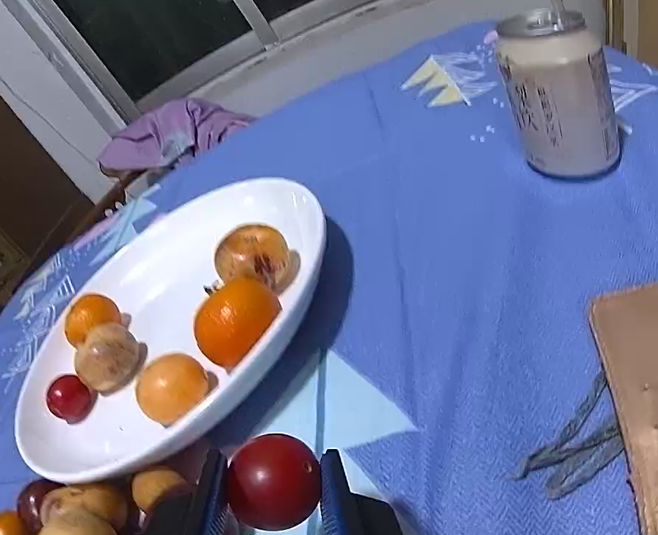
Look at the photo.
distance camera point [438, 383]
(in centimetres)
About 17.9cm.
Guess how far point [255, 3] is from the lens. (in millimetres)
About 1224mm.
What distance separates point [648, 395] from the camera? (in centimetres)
About 12.6cm.
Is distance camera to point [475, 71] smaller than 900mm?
Yes.
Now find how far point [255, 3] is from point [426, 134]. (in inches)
About 46.0in.
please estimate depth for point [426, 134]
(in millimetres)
About 349mm.
